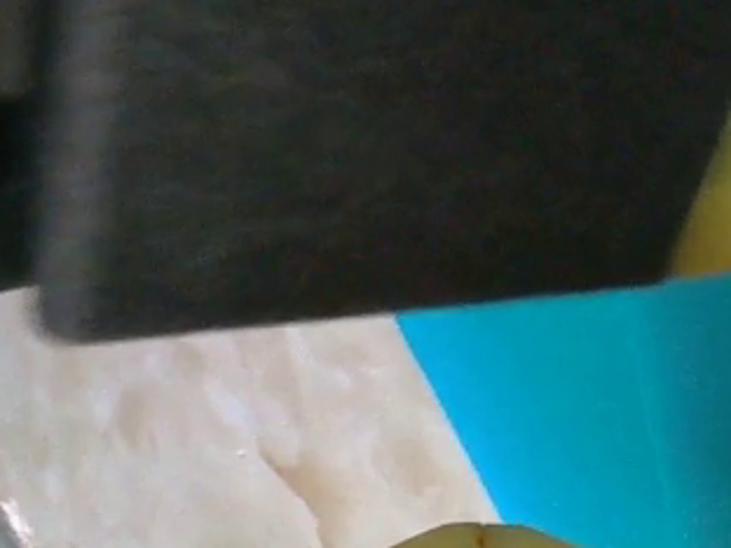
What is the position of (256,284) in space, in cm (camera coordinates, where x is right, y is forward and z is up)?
(-0.5, 4.8, 0.0)

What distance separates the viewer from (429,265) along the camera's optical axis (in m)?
0.048

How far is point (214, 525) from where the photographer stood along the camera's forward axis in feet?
0.631

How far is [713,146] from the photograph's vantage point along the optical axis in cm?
4.4

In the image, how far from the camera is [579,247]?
1.86 inches

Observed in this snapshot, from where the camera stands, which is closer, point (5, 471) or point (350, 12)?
point (350, 12)

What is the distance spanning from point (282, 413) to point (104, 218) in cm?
13.0

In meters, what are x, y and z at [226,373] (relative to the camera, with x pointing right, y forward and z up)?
(-0.027, 0.186, -0.019)

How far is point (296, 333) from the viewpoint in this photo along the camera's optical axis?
0.551 ft

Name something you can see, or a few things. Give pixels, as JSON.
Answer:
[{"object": "blue paper", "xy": [643, 403]}]

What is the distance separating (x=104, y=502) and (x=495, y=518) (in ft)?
0.403

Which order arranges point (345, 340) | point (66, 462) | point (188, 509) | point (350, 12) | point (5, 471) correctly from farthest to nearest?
point (5, 471), point (66, 462), point (188, 509), point (345, 340), point (350, 12)

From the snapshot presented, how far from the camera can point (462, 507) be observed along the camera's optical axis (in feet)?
0.461

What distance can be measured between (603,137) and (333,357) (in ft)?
0.393

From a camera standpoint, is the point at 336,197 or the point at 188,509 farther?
the point at 188,509

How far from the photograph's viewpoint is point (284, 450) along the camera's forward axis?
0.568 ft

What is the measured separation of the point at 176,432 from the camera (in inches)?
7.91
